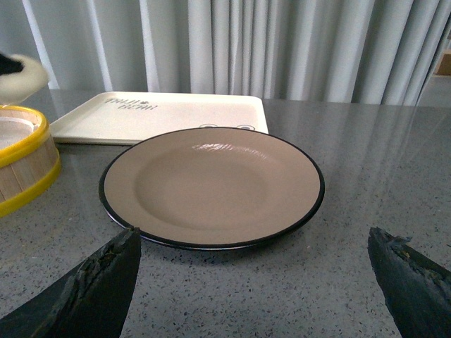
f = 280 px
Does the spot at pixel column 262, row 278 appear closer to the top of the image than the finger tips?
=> No.
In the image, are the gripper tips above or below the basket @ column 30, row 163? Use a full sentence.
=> The gripper tips appear below the basket @ column 30, row 163 in the image.
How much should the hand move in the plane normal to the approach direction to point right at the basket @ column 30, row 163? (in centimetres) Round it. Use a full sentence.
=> Aligning the claw with the basket @ column 30, row 163 in gripper coordinates takes 23 cm left and 8 cm down.
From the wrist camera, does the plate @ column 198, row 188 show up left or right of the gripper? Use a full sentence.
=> The plate @ column 198, row 188 lies to the gripper's left.
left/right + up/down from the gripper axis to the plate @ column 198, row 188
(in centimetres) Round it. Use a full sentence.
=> The in-plane displacement from the gripper axis to the plate @ column 198, row 188 amounts to 4 cm left and 11 cm down.
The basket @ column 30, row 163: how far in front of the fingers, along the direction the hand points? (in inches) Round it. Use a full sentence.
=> The basket @ column 30, row 163 lies ahead of the gripper tips, along the gripper axis, by 8 in.
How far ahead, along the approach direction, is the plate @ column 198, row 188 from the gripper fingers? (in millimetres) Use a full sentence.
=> Counting only the direction the gripper points, the plate @ column 198, row 188 is ahead of the jaw tips by 196 mm.
